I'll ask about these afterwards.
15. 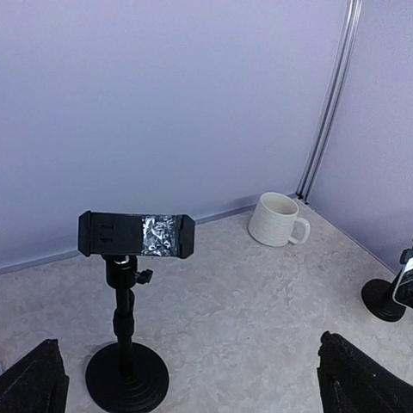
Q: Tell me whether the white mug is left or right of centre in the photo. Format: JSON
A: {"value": "right"}
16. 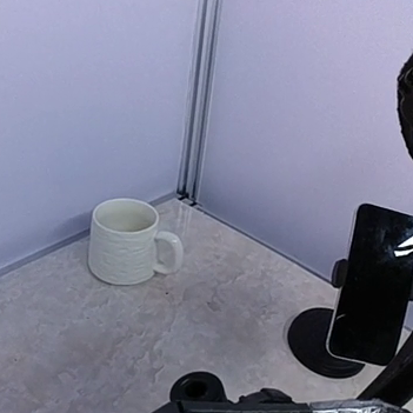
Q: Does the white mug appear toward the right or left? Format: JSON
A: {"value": "left"}
